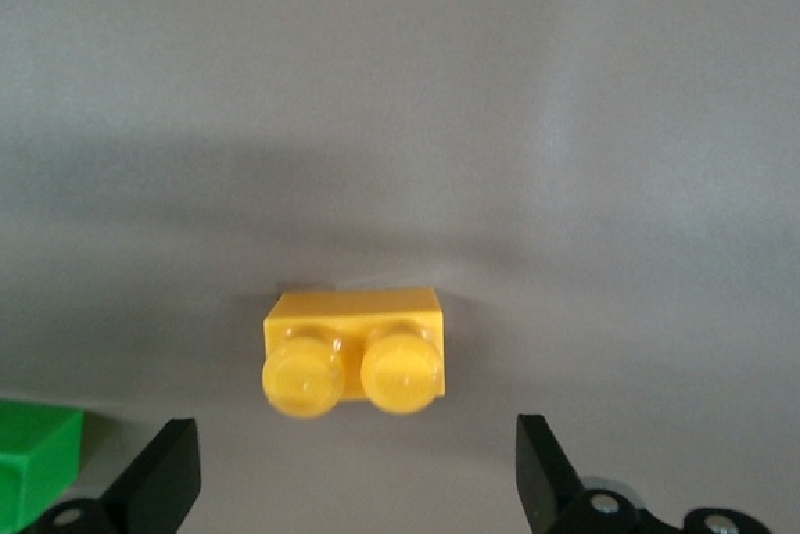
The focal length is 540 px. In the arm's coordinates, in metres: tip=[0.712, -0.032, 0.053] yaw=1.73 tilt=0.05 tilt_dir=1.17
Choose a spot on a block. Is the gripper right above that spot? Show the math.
Block: at (338, 346)
Spot straight below the gripper: (361, 396)
Offset right in the image ≈ -0.008 m
Offset up in the image ≈ 0.015 m
Image right, in the arm's axes = (cos(yaw), sin(yaw)) = (cos(1.73), sin(1.73)) = (-0.159, 0.987)
Image up, in the arm's axes = (-sin(yaw), cos(yaw)) = (-0.987, -0.159)
Move = offset right · image right + offset up · image up = -0.008 · (-0.159, 0.987) + 0.015 · (-0.987, -0.159) = (-0.014, -0.010) m
Goal = tip + move = (0.712, -0.032) + (-0.014, -0.010) = (0.698, -0.042) m
Distance to move = √((-0.014)² + (-0.010)²) = 0.017 m
Lined up (within 0.02 m)? 0.017 < 0.02, so yes
